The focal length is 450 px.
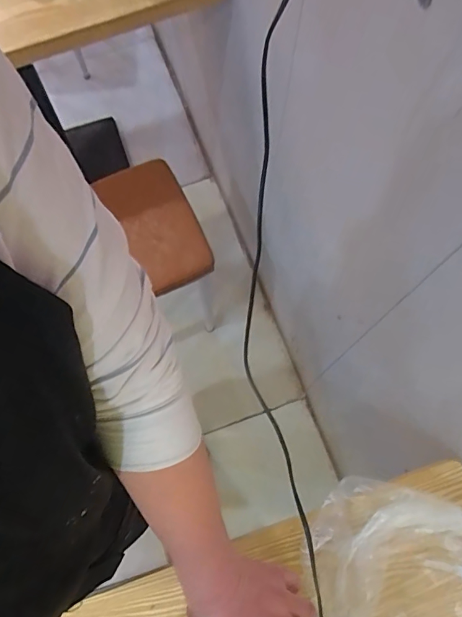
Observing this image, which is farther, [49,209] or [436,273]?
[436,273]

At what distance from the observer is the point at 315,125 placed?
801 mm

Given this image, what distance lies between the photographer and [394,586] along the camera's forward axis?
1.718 feet

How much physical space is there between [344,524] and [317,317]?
523mm

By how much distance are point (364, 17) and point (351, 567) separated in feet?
2.048

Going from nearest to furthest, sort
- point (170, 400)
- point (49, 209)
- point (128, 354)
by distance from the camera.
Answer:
point (49, 209) < point (128, 354) < point (170, 400)

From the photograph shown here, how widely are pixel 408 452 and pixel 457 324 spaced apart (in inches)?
13.51

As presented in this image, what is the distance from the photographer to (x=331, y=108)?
74.1 centimetres

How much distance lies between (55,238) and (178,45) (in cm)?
160.2

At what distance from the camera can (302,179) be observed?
913mm

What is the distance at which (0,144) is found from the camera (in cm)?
18.5

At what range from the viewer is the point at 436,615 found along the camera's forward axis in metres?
0.513

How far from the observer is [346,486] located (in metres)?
0.553

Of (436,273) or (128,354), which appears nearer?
(128,354)

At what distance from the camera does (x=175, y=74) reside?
172.2 centimetres

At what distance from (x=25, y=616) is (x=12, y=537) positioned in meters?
0.074

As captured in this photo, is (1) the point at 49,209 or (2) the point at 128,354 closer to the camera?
(1) the point at 49,209

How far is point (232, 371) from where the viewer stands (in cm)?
143.6

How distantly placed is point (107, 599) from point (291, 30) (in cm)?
81.2

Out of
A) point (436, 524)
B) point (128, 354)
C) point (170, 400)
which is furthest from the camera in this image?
point (436, 524)

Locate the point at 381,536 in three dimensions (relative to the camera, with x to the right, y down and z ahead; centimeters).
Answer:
(18.3, 28.6, 51.5)

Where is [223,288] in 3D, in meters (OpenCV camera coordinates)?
(-0.029, -0.032, 1.448)

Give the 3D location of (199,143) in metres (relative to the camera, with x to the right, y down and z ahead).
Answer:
(-0.113, -0.523, 1.657)
